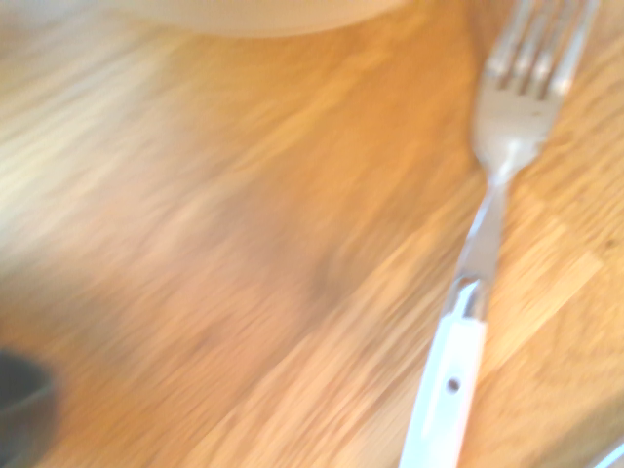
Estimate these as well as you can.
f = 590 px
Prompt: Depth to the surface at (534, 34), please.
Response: About 194mm from the camera.

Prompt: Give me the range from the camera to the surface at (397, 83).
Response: Somewhere near 191mm.

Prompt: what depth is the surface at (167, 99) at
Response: The camera is 190mm from the surface at (167, 99).

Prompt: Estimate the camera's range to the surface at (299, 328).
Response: The surface at (299, 328) sits about 183mm away.

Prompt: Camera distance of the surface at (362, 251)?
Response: Approximately 186mm.

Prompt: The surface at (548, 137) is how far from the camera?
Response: The surface at (548, 137) sits about 191mm away.

